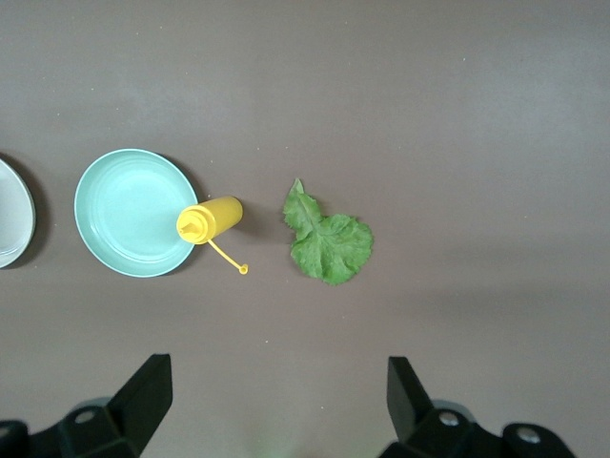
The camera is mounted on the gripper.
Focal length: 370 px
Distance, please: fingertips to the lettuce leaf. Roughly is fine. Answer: 40 cm
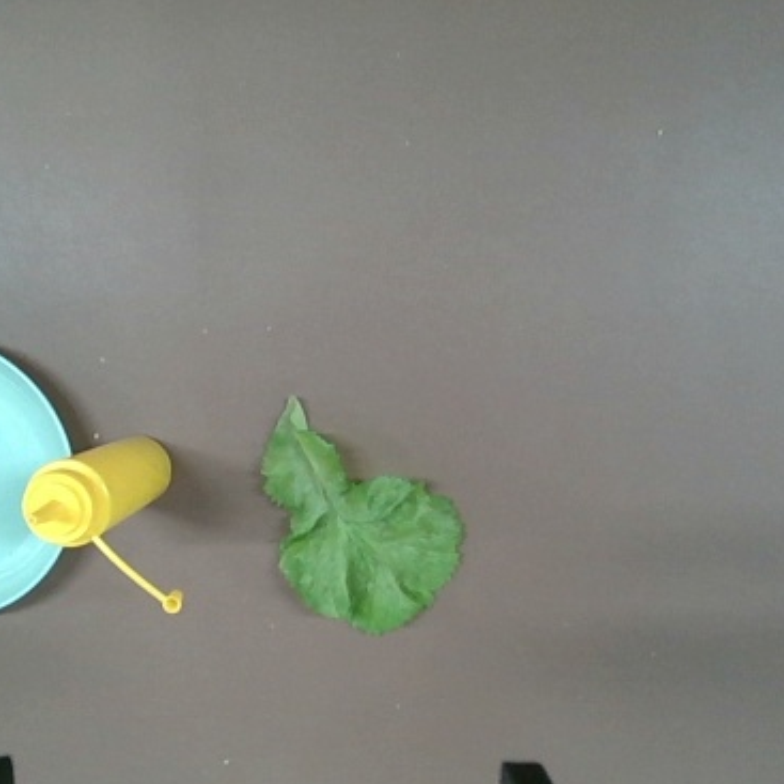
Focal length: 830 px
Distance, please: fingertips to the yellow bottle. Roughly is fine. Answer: 30 cm
